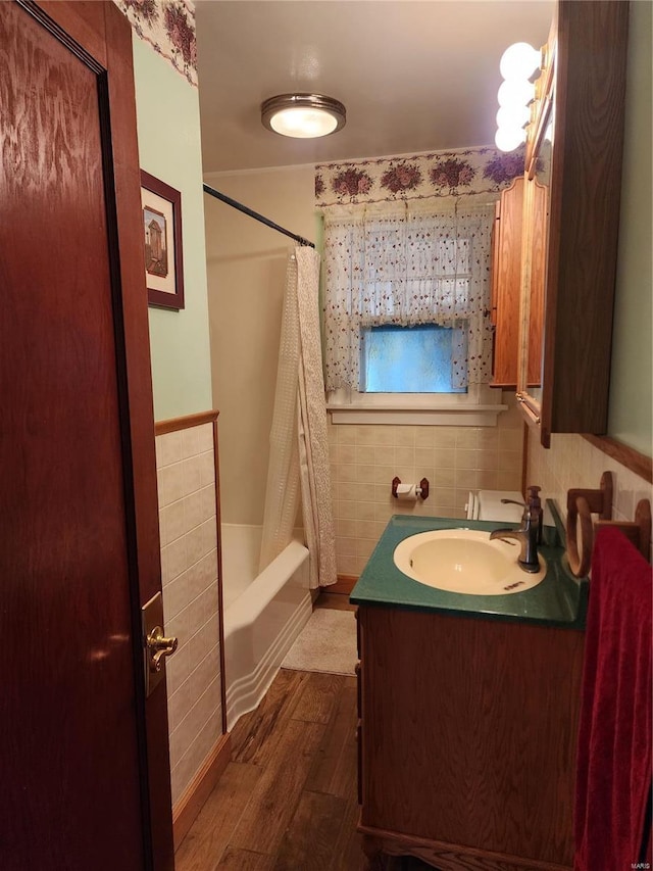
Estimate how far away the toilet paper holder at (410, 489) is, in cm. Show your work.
Endpoints: (391, 488), (429, 489)
Physical span ≈ 22.1 cm
Apparent span = √((429 - 391)² + (489 - 488)²) = 38 px
Focal length ≈ 520 px
Depth = focal length · physical span / apparent span = 520 · 22.1 / 38 = 302.4 cm
